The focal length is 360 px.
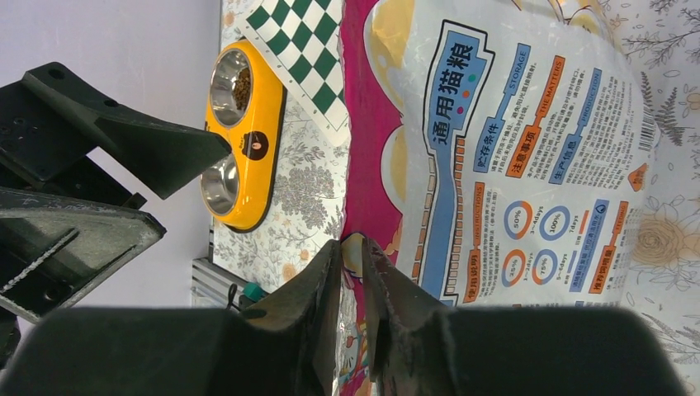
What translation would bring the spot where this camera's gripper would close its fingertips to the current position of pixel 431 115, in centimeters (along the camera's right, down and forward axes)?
(3.8, -5.9, 2.0)

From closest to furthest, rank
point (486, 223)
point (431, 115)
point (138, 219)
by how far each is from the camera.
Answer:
point (138, 219)
point (431, 115)
point (486, 223)

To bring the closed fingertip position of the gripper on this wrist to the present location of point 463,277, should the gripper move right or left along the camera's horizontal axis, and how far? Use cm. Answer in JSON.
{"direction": "right", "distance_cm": 6.1}

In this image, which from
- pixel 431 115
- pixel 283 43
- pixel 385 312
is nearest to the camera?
pixel 385 312

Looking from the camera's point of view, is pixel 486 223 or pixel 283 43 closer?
pixel 486 223

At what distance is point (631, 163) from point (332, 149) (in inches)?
15.28

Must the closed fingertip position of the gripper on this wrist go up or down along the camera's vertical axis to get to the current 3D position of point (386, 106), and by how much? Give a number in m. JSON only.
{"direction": "up", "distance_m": 0.060}

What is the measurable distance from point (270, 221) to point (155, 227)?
51.8 centimetres

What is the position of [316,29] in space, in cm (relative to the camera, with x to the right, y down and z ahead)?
(-5.8, -27.0, 55.6)

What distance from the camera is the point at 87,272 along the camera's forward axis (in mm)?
165

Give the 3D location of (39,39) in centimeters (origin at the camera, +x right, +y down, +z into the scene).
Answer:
(-51.8, -26.9, 58.3)

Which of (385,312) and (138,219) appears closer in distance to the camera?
(385,312)

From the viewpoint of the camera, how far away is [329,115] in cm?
54.8

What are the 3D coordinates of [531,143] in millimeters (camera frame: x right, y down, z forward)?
(101, -33, 202)

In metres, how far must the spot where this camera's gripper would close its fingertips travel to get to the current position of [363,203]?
0.019

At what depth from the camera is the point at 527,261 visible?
22.5cm

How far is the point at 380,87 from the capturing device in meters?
0.151

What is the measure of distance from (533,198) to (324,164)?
1.262 feet

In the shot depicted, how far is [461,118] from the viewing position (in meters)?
0.178

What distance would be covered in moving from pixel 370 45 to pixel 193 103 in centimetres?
76.1

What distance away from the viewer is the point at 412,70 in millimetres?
159

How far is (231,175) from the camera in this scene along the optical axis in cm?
68.7

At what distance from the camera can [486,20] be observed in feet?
0.551

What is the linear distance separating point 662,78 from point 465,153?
0.832 ft

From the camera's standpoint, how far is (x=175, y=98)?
0.765 m

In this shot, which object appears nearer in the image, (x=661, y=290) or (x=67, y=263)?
(x=67, y=263)

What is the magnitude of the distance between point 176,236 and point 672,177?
0.866m
